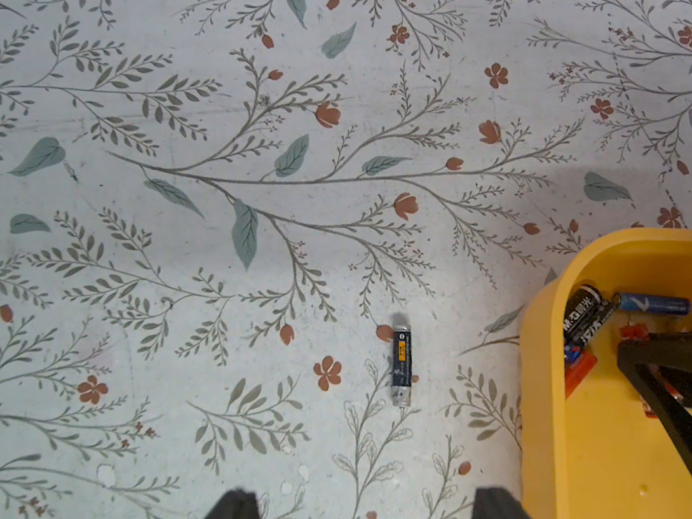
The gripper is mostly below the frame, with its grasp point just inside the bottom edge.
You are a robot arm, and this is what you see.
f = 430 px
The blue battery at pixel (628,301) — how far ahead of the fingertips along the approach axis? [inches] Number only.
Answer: 6.0
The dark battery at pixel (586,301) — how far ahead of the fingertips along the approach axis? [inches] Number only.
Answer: 5.8
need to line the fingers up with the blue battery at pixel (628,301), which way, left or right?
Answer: right
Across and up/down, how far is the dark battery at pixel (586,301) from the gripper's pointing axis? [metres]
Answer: 0.119 to the right and 0.037 down
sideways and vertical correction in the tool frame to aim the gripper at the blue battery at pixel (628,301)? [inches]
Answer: 5.8 to the right and 1.6 down
